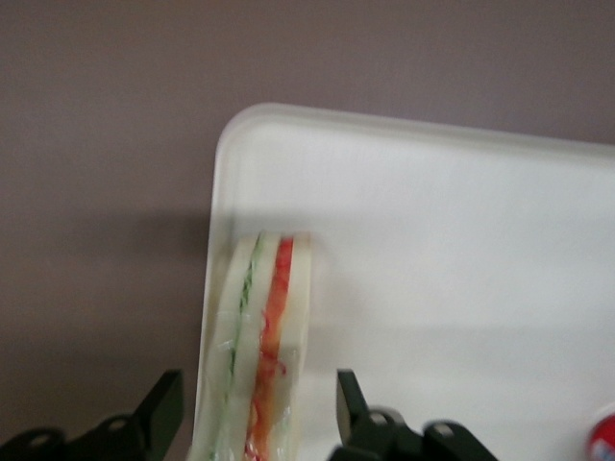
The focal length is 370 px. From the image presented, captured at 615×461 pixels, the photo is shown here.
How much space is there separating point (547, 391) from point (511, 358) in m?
0.034

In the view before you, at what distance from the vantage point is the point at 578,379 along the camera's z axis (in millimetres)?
247

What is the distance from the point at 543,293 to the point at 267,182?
19.3cm

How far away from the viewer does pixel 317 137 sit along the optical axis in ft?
0.764

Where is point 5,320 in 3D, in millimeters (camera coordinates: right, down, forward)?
(-213, 59, 259)

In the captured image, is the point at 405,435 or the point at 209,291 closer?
the point at 405,435

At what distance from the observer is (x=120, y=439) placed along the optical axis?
0.098 metres

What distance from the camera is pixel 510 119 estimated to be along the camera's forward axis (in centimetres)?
22.9

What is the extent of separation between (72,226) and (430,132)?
0.242m

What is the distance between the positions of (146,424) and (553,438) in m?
0.270

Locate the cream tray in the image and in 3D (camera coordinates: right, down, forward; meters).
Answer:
(462, 250), at (0.098, 0.010, 0.239)

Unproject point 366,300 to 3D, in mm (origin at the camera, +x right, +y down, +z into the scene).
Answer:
(37, 42, 244)

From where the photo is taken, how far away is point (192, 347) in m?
0.256

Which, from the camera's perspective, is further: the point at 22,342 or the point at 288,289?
the point at 22,342

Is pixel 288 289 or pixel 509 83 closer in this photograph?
pixel 288 289

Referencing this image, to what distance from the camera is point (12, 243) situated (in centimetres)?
25.1

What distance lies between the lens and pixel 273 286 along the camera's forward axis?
0.201 metres

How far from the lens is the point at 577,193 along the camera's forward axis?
0.765 ft

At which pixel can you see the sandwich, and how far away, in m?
[262,346], 0.182 m
